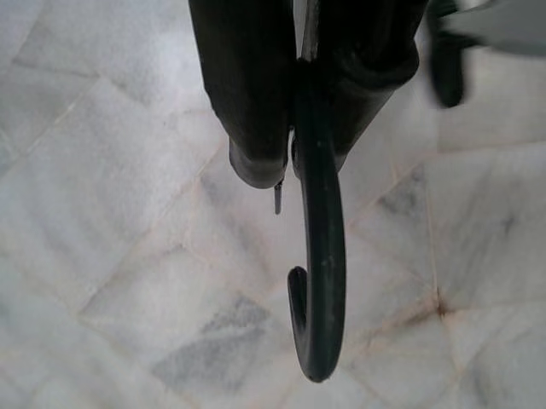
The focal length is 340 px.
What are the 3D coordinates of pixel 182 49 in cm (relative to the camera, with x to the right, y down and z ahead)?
(-16.4, -28.9, 62.1)

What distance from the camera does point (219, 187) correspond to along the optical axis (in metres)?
0.641

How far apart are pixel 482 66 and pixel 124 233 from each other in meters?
0.733

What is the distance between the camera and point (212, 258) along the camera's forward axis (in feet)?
2.137

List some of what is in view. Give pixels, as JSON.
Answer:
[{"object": "dark hanger hook", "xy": [320, 280]}]

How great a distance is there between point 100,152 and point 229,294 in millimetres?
361

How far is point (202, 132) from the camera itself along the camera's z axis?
63.3cm

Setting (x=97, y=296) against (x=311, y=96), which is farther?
(x=97, y=296)

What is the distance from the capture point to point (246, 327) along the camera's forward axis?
0.661 m

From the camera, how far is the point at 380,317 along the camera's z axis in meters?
0.665

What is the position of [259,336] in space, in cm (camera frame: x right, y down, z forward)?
(-2.5, 24.7, 66.3)

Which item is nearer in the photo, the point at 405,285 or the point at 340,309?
the point at 340,309

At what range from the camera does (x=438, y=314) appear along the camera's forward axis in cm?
66.9

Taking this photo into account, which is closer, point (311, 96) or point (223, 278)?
point (311, 96)

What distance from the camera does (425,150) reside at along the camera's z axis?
634 millimetres

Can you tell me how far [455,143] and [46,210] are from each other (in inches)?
30.77

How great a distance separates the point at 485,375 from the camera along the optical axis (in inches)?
27.08

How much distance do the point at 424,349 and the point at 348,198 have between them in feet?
1.122
